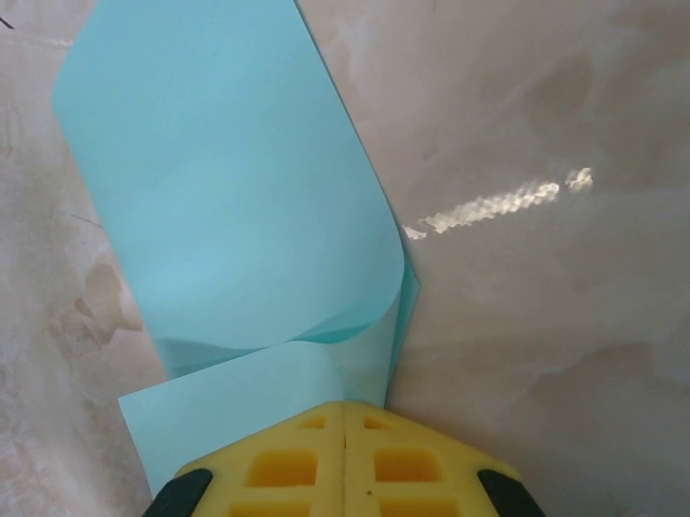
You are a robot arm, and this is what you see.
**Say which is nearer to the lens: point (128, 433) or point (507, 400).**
point (507, 400)

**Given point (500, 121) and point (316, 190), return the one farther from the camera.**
point (316, 190)

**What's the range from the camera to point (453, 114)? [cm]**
6.8

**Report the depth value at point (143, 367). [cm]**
14.2

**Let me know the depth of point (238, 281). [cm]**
10.5

